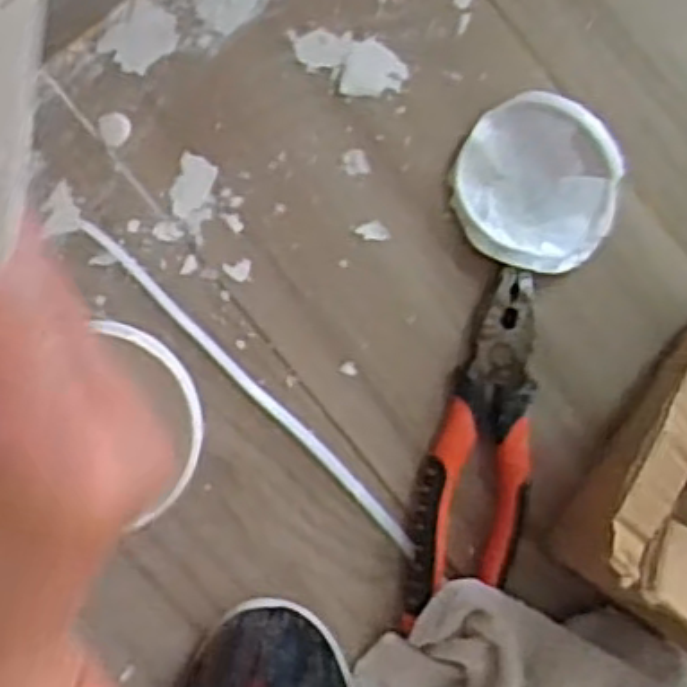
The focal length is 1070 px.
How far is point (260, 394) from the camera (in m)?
0.531
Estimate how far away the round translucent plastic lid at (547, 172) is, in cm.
53.9
